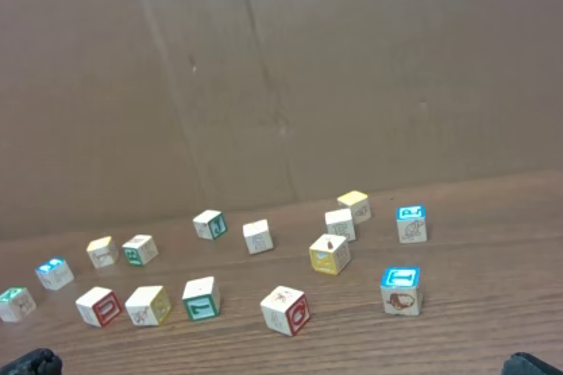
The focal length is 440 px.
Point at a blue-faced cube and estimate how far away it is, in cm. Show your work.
Position in the image: (398, 285)
Edge pixels: (401, 267), (401, 314)
Size in pixels = 314 - 267 = 47 px
True size ≈ 4.1 cm
Depth = focal length · true size / size in pixels = 440 · 4.1 / 47 = 38.4 cm
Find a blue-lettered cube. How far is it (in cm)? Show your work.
Position in the image: (201, 297)
Edge pixels: (197, 279), (206, 318)
Size in pixels = √((206 - 197)² + (318 - 279)²) = 40 px
True size ≈ 4.1 cm
Depth = focal length · true size / size in pixels = 440 · 4.1 / 40 = 45.1 cm
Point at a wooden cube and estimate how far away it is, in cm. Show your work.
Position in the image: (285, 304)
Edge pixels: (269, 327), (303, 292)
Size in pixels = √((303 - 269)² + (327 - 292)²) = 49 px
True size ≈ 4.5 cm
Depth = focal length · true size / size in pixels = 440 · 4.5 / 49 = 40.4 cm
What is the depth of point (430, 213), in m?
0.536
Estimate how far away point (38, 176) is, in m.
0.771
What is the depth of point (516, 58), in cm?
51.8
